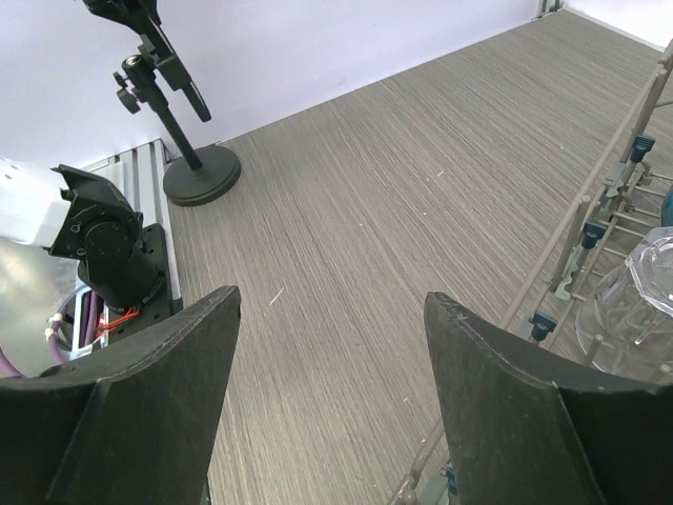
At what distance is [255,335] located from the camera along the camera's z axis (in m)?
0.41

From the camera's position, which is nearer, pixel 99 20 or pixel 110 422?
pixel 110 422

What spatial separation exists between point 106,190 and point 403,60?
0.56 m

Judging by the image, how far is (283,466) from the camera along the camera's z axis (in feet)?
1.08

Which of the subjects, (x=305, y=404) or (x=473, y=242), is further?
(x=473, y=242)

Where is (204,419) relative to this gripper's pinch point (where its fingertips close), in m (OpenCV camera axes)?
(-0.034, 0.028, -0.037)

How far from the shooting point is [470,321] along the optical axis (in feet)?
0.35

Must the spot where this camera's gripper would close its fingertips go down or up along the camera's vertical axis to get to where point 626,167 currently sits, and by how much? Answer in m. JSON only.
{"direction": "up", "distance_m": 0.086}

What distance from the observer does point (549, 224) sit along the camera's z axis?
1.376 ft

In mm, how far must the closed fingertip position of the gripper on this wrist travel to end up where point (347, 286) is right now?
275

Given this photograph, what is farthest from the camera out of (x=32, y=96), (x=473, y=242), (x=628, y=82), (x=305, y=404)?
(x=32, y=96)

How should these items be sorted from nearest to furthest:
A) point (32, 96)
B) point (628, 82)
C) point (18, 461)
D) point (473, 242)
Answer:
point (18, 461)
point (473, 242)
point (628, 82)
point (32, 96)

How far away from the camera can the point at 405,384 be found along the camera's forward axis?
1.147ft

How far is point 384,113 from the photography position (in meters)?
0.60

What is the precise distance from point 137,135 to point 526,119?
583mm

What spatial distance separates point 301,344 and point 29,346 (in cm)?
31.7

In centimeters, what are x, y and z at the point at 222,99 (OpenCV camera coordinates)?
(-18.8, -24.8, 66.7)

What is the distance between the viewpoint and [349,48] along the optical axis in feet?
2.23

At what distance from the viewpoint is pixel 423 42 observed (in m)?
0.72

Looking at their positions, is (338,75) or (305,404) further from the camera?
(338,75)

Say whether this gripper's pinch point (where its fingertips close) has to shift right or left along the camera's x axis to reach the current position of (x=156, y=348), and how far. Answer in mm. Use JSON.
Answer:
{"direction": "left", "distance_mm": 37}

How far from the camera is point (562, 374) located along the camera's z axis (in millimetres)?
74

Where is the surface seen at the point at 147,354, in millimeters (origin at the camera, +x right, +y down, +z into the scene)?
(-40, 21, 86)

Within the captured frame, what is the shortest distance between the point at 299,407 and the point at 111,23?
551 mm

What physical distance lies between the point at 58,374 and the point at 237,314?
0.08 metres

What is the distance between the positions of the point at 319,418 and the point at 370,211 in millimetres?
236

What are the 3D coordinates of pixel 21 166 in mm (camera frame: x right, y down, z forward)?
(-258, -69, 332)
